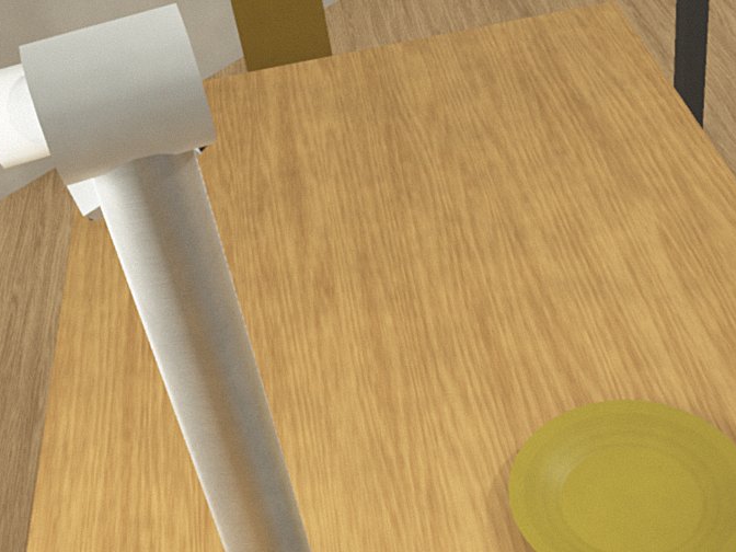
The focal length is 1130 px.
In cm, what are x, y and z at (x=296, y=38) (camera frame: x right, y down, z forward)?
(-14.5, -48.0, 227.6)

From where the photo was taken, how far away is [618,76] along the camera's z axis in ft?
4.990

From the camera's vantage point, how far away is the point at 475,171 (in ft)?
4.593

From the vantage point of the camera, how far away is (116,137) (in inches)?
17.92

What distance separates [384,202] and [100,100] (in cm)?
94.0

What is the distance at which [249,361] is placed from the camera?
561 mm

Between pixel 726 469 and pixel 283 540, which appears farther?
pixel 726 469

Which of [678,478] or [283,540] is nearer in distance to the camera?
[283,540]

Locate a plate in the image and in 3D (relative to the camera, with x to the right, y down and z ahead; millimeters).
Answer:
(632, 483), at (232, 182, 995)

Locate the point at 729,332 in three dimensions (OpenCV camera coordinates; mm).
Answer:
(359, 56, 1125)

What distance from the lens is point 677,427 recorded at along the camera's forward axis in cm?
102.2

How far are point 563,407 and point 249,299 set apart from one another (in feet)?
1.272

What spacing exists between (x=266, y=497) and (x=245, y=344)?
3.79 inches

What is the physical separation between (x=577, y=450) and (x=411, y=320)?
0.838ft

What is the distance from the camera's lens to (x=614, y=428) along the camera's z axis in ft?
3.401

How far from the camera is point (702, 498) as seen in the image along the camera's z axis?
97.2 cm

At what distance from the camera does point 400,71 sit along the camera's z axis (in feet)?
5.303

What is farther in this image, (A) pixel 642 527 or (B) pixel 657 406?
(B) pixel 657 406
